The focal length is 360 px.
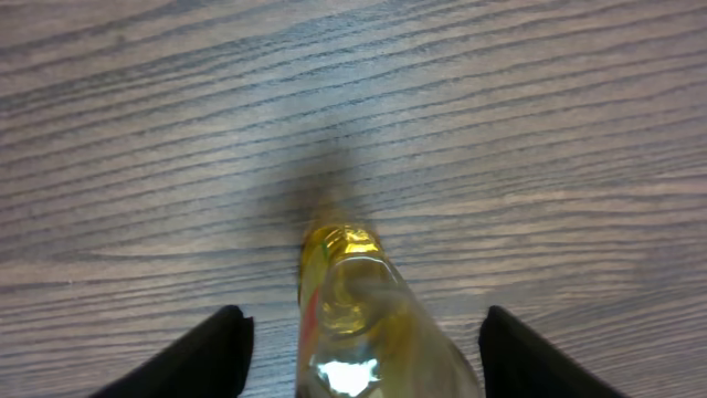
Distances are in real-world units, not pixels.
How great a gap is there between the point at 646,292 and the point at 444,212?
0.14 meters

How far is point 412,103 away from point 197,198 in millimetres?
123

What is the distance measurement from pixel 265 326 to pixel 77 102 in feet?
0.48

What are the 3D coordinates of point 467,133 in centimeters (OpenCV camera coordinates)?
(6.2, -3.6, 19.5)

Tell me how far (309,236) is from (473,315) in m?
0.11

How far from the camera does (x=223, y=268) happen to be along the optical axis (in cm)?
19.0

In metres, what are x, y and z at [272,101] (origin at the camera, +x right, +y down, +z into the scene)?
(-0.042, -0.050, 0.182)

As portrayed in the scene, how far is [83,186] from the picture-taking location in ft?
0.58

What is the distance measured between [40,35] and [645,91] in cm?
31.7

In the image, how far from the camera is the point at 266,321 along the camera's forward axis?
19.6 centimetres

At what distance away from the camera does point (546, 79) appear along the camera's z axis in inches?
7.72

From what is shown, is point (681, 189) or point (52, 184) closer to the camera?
point (52, 184)

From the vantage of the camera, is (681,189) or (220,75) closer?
(220,75)

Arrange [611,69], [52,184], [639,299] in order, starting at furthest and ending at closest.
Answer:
[639,299], [611,69], [52,184]

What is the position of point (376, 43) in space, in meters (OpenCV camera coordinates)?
(0.011, -0.080, 0.184)

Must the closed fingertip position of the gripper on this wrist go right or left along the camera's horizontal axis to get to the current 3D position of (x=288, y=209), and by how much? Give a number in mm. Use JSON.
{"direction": "left", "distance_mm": 34}

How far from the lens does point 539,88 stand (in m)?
0.20

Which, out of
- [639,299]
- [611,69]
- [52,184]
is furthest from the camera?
[639,299]

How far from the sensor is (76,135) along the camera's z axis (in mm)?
174

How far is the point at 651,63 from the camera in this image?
0.20 m

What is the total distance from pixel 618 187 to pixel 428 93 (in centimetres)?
12.7

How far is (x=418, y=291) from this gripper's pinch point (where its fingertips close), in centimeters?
11.6

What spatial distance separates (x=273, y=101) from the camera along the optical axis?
18.2cm

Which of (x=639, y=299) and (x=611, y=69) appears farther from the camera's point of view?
(x=639, y=299)

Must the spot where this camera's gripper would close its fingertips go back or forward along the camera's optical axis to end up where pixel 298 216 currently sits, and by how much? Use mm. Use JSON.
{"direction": "forward", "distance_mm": 96}

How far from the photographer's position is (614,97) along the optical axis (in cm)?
20.2

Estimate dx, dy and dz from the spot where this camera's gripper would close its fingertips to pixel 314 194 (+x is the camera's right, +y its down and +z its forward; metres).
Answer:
(-0.020, -0.037, 0.095)
